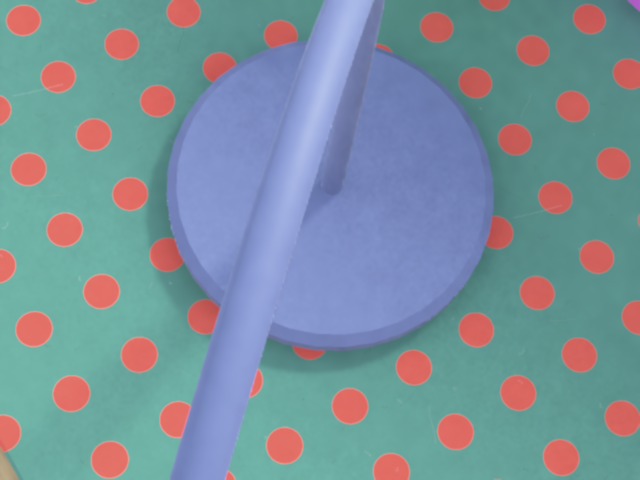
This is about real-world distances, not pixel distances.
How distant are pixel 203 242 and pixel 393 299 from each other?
3.86 inches

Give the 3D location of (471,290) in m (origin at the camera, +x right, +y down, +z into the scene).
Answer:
(0.077, 0.026, 0.740)

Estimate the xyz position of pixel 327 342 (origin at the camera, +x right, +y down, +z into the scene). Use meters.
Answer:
(0.004, 0.050, 0.711)

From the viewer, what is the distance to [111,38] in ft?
2.526

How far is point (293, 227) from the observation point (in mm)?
307

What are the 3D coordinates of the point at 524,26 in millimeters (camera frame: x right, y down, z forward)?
(111, -116, 789)

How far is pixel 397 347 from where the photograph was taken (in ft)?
2.388

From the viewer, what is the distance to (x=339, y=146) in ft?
2.183

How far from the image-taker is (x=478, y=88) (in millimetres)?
776

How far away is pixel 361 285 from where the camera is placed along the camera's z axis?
0.718 metres

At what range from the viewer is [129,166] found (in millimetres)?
748

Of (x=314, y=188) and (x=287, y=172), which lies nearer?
(x=287, y=172)

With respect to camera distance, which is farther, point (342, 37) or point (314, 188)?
point (314, 188)

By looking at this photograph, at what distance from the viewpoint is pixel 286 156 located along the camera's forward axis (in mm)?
311

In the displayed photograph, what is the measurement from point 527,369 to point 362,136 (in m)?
0.145

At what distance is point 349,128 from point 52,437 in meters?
0.212

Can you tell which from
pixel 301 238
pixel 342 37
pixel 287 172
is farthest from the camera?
pixel 301 238

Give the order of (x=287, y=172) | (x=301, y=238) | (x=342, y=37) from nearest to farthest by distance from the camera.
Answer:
(x=287, y=172) < (x=342, y=37) < (x=301, y=238)

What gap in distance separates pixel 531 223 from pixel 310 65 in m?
0.443

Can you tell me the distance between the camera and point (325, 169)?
70.8cm

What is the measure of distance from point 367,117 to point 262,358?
0.444ft

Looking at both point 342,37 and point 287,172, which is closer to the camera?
point 287,172
